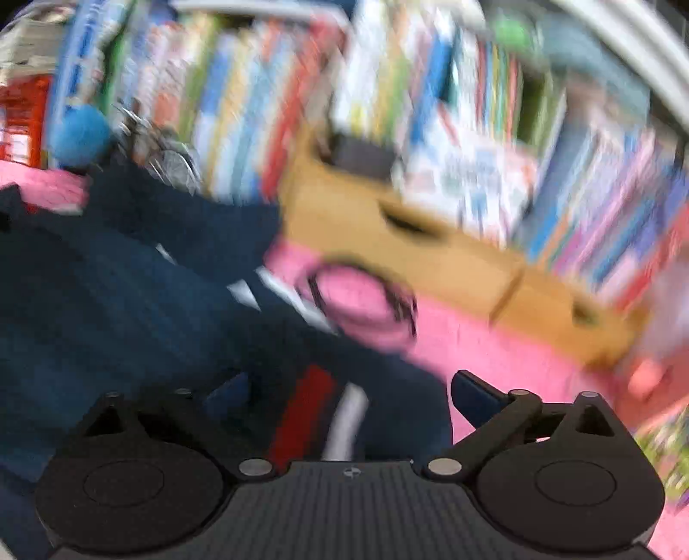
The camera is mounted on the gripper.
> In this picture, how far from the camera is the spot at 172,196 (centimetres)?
Somewhere near 24.0 cm.
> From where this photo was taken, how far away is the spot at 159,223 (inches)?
The camera is 8.4 in from the spot at 159,223.
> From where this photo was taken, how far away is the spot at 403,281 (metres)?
Its depth is about 0.305 m.
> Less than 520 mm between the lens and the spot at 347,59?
Yes.
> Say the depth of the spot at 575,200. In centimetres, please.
Roughly 26.9 cm.
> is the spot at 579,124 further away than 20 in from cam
No.
